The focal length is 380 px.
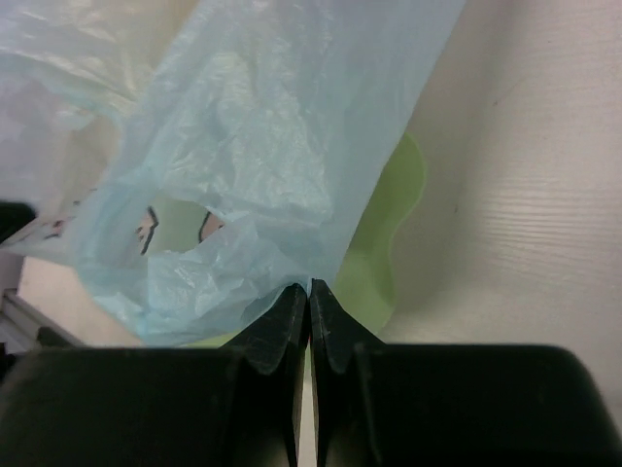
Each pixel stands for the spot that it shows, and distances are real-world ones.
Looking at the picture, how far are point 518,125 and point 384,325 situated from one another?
0.460ft

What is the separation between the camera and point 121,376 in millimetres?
32

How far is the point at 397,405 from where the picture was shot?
0.099 feet

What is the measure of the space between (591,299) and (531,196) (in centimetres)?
5.8

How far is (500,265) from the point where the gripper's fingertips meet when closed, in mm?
120

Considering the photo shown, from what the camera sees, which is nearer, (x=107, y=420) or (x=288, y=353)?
(x=107, y=420)

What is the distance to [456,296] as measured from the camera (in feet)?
0.719

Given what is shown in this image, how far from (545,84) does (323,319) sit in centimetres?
19.6

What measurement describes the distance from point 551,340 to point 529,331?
0.010m

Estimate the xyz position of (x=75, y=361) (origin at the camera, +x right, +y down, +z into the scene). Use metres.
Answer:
(-0.020, 0.011, 0.033)

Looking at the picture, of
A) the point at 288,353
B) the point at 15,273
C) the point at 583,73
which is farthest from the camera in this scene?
the point at 15,273

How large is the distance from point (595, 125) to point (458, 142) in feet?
0.221

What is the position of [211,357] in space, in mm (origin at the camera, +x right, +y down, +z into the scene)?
(-8, 11, 33)

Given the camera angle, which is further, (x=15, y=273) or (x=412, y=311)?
(x=15, y=273)

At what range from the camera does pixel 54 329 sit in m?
0.530

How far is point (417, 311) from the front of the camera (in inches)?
9.08

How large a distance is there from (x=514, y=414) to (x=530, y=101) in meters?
0.227

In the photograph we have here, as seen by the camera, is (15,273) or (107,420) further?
(15,273)

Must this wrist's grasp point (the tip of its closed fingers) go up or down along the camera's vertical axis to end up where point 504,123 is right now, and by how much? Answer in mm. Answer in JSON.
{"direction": "up", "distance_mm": 83}

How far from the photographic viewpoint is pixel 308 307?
112mm

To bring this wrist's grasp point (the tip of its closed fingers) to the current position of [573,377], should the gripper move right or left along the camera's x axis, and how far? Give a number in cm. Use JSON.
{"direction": "right", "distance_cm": 2.3}

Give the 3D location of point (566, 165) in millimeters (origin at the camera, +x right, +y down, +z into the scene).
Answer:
(133, -34, 195)

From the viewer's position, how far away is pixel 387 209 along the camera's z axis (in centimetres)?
25.2

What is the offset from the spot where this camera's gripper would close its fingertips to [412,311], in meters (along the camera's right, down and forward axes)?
(0.064, 0.028, 0.083)

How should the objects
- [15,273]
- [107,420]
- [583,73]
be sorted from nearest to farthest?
[107,420] → [583,73] → [15,273]

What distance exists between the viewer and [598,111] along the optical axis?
0.625ft

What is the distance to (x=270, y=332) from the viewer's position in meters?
0.089
